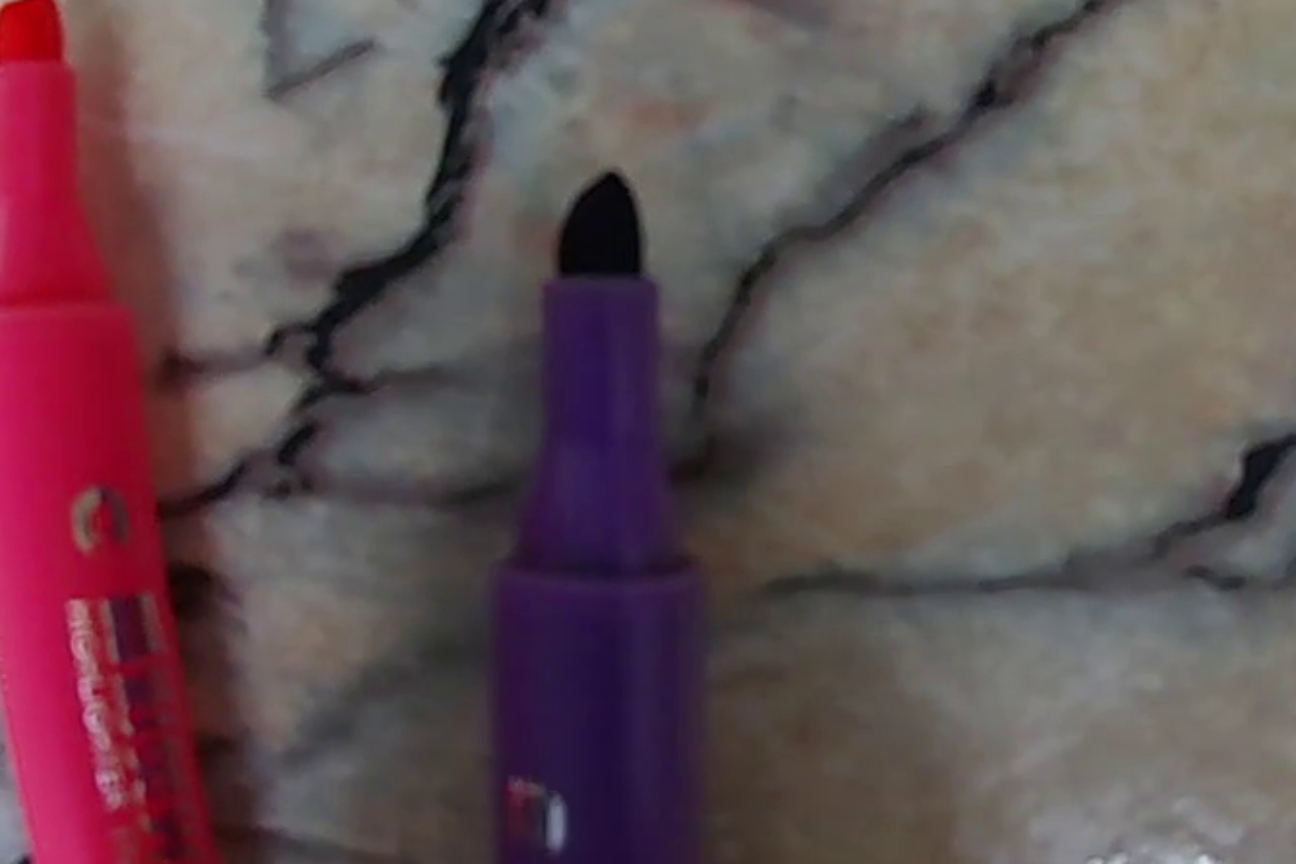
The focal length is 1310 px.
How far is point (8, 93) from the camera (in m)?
0.092
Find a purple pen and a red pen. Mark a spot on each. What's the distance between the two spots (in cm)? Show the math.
Purple pen: at (602, 627), depth ≈ 8.2 cm
Red pen: at (43, 352), depth ≈ 8.8 cm
Difference across the image ≈ 4.4 cm
Depth difference = 8.8 - 8.2 = 0.6 cm
Distance = √(difference across the image² + depth difference²) = √(4.4² + 0.6²) = 4.4 cm
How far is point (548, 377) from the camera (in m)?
0.090
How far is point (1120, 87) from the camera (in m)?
0.093
